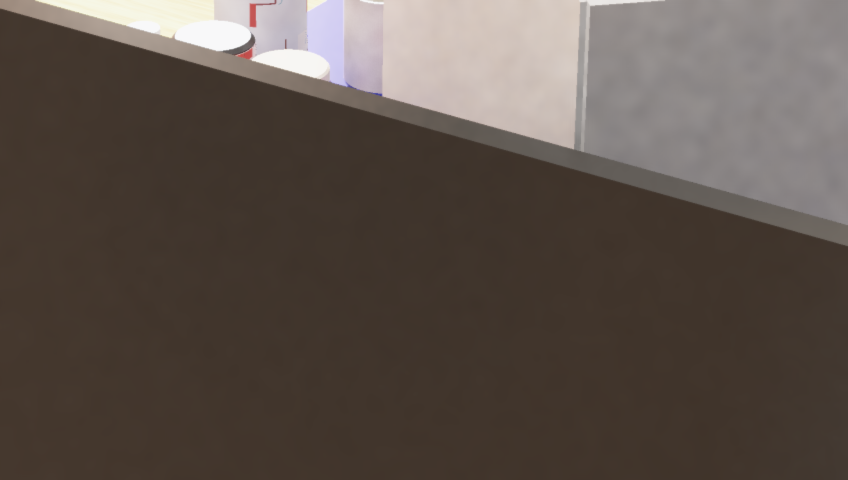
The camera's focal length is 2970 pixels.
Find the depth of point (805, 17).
Somewhere near 1.53 m.
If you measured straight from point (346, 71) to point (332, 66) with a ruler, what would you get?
Around 0.04 m, point to point.
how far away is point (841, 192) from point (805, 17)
About 0.11 m.
